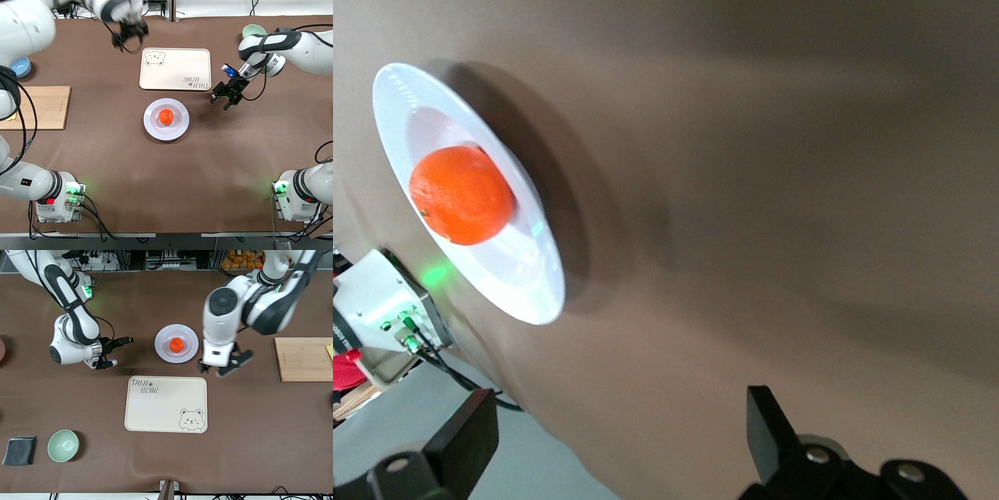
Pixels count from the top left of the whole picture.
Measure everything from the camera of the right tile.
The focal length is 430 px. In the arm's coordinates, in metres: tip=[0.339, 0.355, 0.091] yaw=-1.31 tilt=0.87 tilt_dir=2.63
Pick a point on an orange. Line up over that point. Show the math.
Orange: pixel (462, 192)
Where the gripper would land: (742, 264)
Offset right in the image ≈ -0.182 m
Offset up in the image ≈ -0.005 m (measured in the arm's xy plane; from this camera angle, the point appears above the landing spot)
Image right, in the arm's axes = (cos(yaw), sin(yaw)) = (cos(-1.31), sin(-1.31)) = (0.258, -0.966)
Image up, in the arm's axes = (-sin(yaw), cos(yaw)) = (0.966, 0.258)
Move = offset right × image right + offset up × image up = -0.182 × (0.258, -0.966) + (-0.005) × (0.966, 0.258) = (-0.052, 0.175) m
New position = tip + move = (0.339, 0.355) + (-0.052, 0.175) = (0.287, 0.530) m
Length of the move = √((-0.052)² + 0.175²) = 0.183 m
Lined up before the move (within 0.02 m)? 0.183 ≥ 0.02, so no
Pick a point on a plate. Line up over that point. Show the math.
Plate: pixel (534, 292)
Where the gripper would land: (742, 264)
Offset right in the image ≈ -0.152 m
Offset up in the image ≈ -0.096 m
Image right, in the arm's axes = (cos(yaw), sin(yaw)) = (cos(-1.31), sin(-1.31)) = (0.258, -0.966)
Image up, in the arm's axes = (-sin(yaw), cos(yaw)) = (0.966, 0.258)
Move = offset right × image right + offset up × image up = -0.152 × (0.258, -0.966) + (-0.096) × (0.966, 0.258) = (-0.132, 0.122) m
New position = tip + move = (0.339, 0.355) + (-0.132, 0.122) = (0.207, 0.477) m
Length of the move = √((-0.132)² + 0.122²) = 0.180 m
Lined up before the move (within 0.02 m)? 0.180 ≥ 0.02, so no
